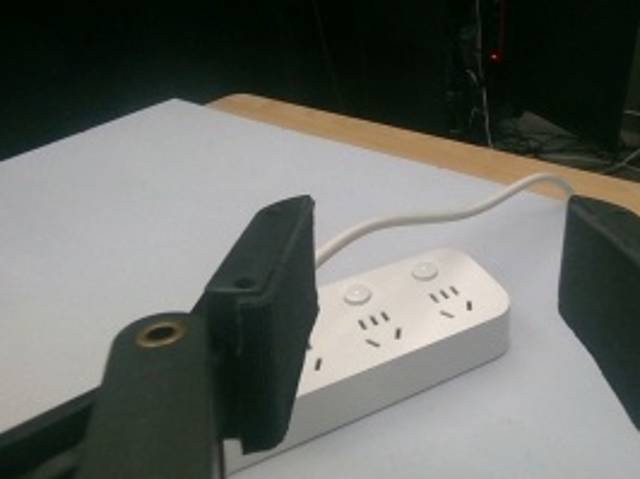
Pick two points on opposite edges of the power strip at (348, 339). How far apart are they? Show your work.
Physical span ~ 7.0 cm
Endpoints: (327, 288), (378, 407)
Span in the image = sqrt((378 - 327)**2 + (407 - 288)**2) = 129 px
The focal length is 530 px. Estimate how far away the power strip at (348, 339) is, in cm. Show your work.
Distance from the camera = focal length * physical span / span in the image = 530 * 7.0 / 129 = 28.8 cm
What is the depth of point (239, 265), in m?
0.076
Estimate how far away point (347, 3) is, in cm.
161.9
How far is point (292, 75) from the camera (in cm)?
156.2
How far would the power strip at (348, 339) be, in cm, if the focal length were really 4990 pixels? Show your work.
Distance from the camera = focal length * physical span / span in the image = 4990 * 7.0 / 129 = 270.8 cm
